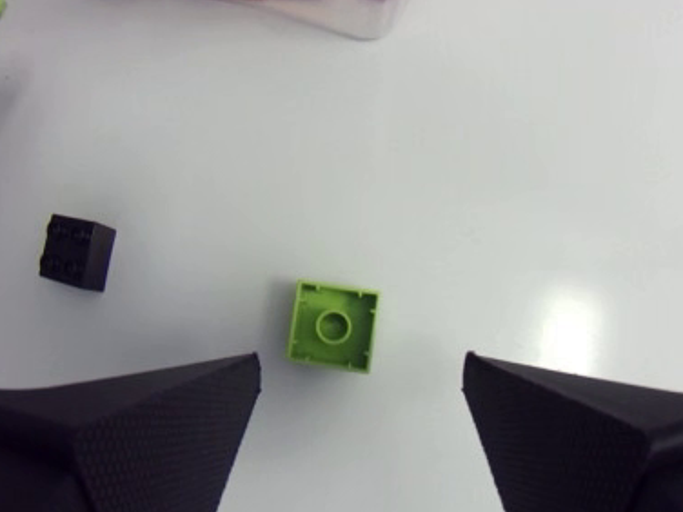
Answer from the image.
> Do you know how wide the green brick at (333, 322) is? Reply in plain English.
About 3.1 centimeters.
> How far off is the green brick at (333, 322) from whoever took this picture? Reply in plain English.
Somewhere near 15.7 centimeters.
